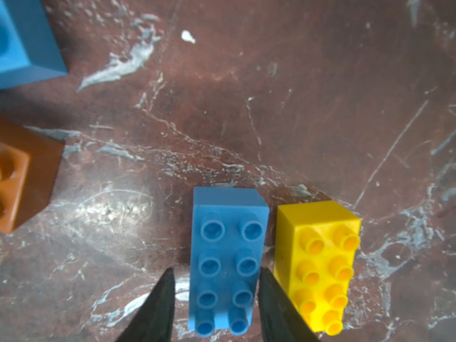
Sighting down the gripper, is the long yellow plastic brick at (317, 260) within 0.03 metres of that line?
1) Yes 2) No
2)
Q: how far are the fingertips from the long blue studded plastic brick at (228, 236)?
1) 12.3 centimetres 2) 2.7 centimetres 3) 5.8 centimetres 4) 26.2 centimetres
2)
